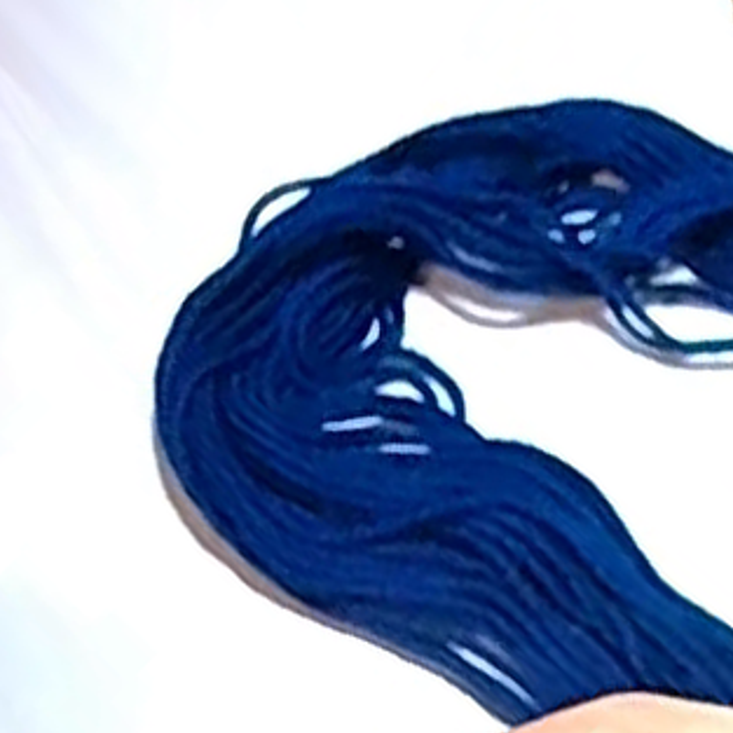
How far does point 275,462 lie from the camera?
0.968 ft

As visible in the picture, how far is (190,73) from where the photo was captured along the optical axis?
0.396 meters

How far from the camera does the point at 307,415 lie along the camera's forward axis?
300mm

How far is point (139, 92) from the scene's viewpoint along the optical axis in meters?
0.394

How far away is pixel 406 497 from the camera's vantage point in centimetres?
29.1

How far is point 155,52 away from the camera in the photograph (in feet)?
1.304

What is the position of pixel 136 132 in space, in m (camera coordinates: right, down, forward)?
(-0.059, -0.061, 0.392)

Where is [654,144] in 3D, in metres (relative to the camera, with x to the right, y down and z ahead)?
(0.064, -0.050, 0.335)

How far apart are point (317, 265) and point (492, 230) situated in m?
0.037

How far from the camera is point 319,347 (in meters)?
0.309

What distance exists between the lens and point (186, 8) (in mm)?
402

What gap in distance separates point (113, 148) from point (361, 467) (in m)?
0.137

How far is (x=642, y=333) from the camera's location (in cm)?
32.4

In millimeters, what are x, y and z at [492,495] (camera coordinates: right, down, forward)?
(24, 24, 292)
